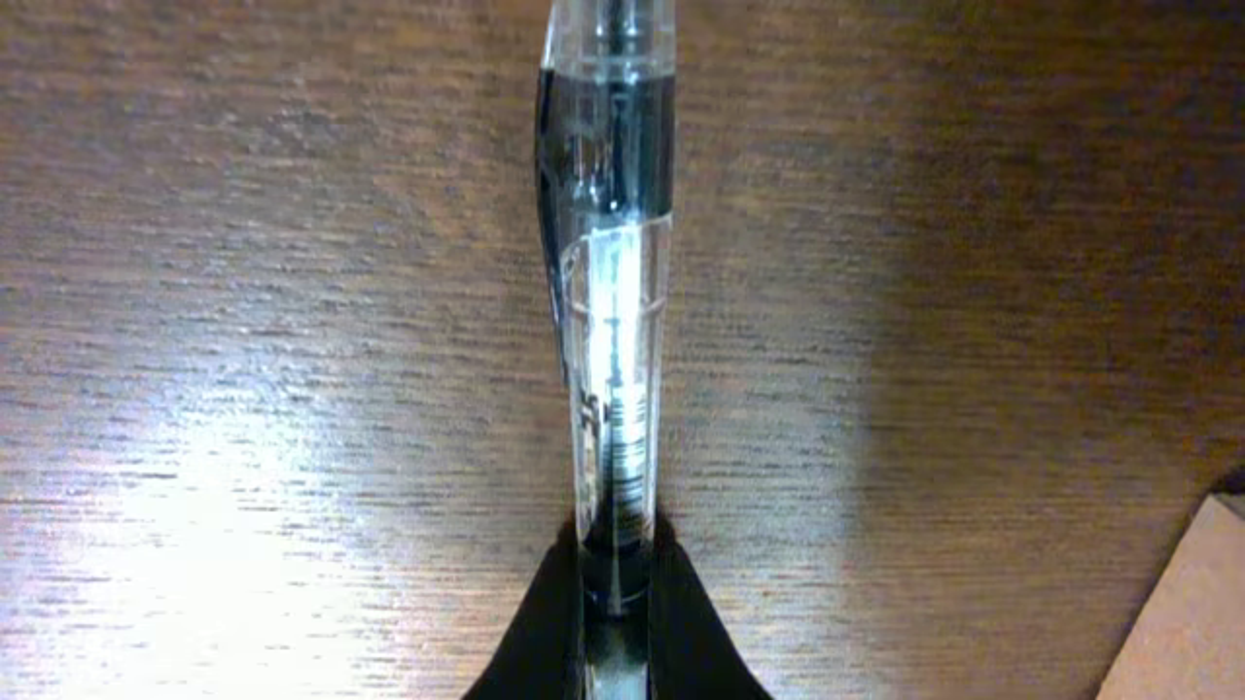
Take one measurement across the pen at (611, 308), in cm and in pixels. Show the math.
True size ~ 1.3 cm
Opposite edges: (553, 308), (662, 308)
Size in pixels = 662 - 553 = 109 px
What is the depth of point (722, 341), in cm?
8.3
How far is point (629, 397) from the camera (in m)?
0.075
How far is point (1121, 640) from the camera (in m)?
0.110
